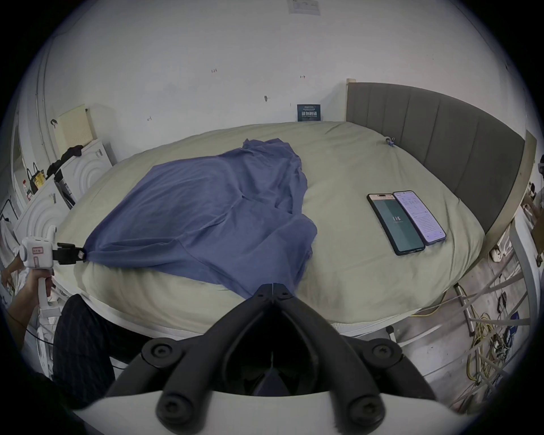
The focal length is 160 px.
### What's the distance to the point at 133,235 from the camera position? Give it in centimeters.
28.8 cm

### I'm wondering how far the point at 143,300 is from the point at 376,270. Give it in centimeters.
38.7 cm

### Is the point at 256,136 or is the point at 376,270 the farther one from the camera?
the point at 256,136

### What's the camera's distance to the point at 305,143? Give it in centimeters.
56.3 cm

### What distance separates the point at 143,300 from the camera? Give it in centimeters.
19.2 cm

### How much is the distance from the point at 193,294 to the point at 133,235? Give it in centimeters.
23.6 cm

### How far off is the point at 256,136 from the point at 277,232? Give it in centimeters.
61.4 cm

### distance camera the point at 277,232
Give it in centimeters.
25.6 cm

